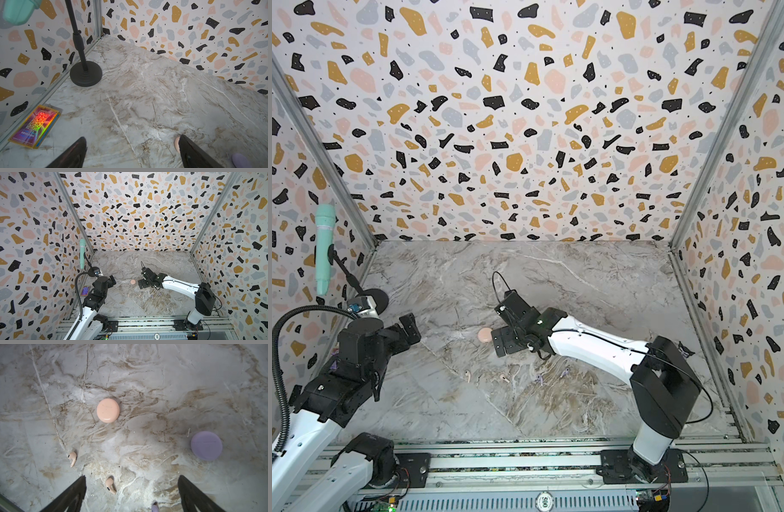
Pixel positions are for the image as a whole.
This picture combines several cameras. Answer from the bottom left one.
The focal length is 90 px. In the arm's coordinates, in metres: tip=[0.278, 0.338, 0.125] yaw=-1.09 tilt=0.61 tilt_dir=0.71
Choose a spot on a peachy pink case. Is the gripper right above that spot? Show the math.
Peachy pink case: pixel (108, 410)
Where the gripper would land: (139, 458)
Offset right in the picture ≈ -0.061 m
Offset up in the picture ≈ 0.094 m
Picture right, in the arm's axes = (cos(yaw), sin(yaw)) = (cos(-1.09), sin(-1.09)) = (0.462, -0.887)
Picture up, in the arm's axes = (-sin(yaw), cos(yaw)) = (0.887, 0.462)
Move = offset right × picture right + offset up × picture up = -0.061 × (0.462, -0.887) + 0.094 × (0.887, 0.462) = (0.055, 0.098) m
Target = tip + move = (0.278, 0.338) + (0.055, 0.098) = (0.333, 0.436) m
Distance to move = √(0.055² + 0.098²) = 0.112 m
Lined up (within 0.02 m)? 0.112 ≥ 0.02, so no
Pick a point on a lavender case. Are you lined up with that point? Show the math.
Lavender case: pixel (207, 446)
Where the gripper would land: (139, 458)
Offset right in the picture ≈ 0.123 m
Offset up in the picture ≈ 0.026 m
Picture right, in the arm's axes = (cos(yaw), sin(yaw)) = (cos(-1.09), sin(-1.09)) = (0.462, -0.887)
Picture up, in the arm's axes = (-sin(yaw), cos(yaw)) = (0.887, 0.462)
Move = offset right × picture right + offset up × picture up = 0.123 × (0.462, -0.887) + 0.026 × (0.887, 0.462) = (0.080, -0.097) m
Target = tip + move = (0.278, 0.338) + (0.080, -0.097) = (0.358, 0.241) m
Distance to move = √(0.080² + (-0.097)²) = 0.126 m
Lined up (within 0.02 m)? 0.126 ≥ 0.02, so no
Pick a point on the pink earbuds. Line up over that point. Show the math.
Pink earbuds: pixel (72, 458)
Where the gripper would land: (139, 458)
Offset right in the picture ≈ -0.147 m
Offset up in the picture ≈ 0.000 m
Picture right, in the arm's axes = (cos(yaw), sin(yaw)) = (cos(-1.09), sin(-1.09)) = (0.462, -0.887)
Picture up, in the arm's axes = (-sin(yaw), cos(yaw)) = (0.887, 0.462)
Move = offset right × picture right + offset up × picture up = -0.147 × (0.462, -0.887) + 0.000 × (0.887, 0.462) = (-0.068, 0.130) m
Target = tip + move = (0.278, 0.338) + (-0.068, 0.130) = (0.210, 0.468) m
Distance to move = √((-0.068)² + 0.130²) = 0.147 m
Lined up to begin with (within 0.02 m)? 0.147 ≥ 0.02, so no
